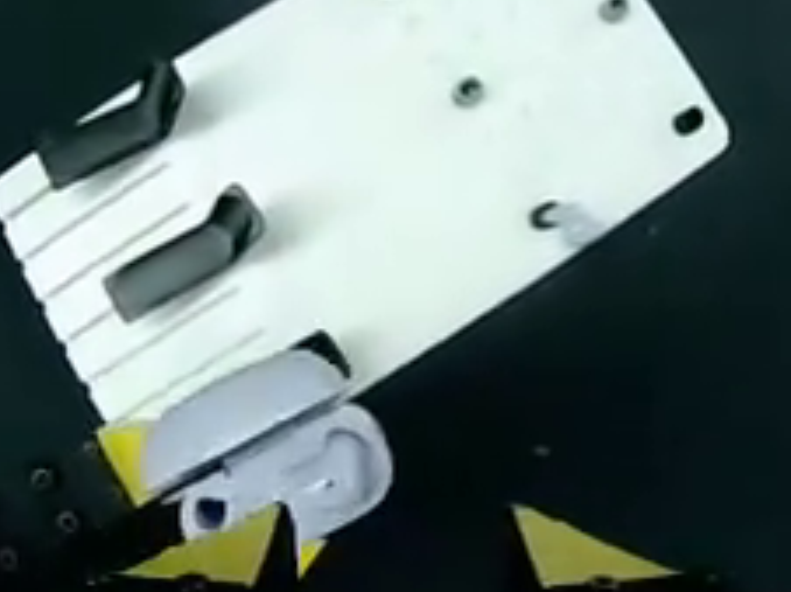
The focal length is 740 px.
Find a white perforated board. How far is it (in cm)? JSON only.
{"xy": [397, 180], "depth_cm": 30.2}
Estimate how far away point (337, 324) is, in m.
0.295
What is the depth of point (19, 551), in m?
0.153
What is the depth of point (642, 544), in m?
0.302
